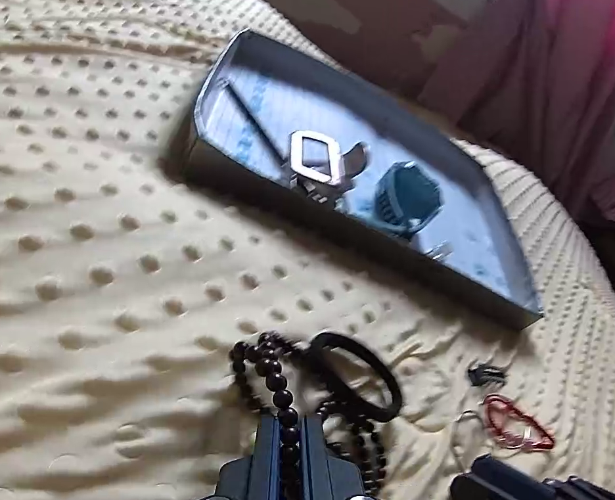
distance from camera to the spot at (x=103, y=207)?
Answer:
15.5 centimeters
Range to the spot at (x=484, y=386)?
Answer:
25.4 centimeters
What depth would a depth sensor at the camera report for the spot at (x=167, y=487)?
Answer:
10.1 centimeters
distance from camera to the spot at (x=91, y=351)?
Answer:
11.2 centimeters
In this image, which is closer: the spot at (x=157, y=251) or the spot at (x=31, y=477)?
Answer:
the spot at (x=31, y=477)
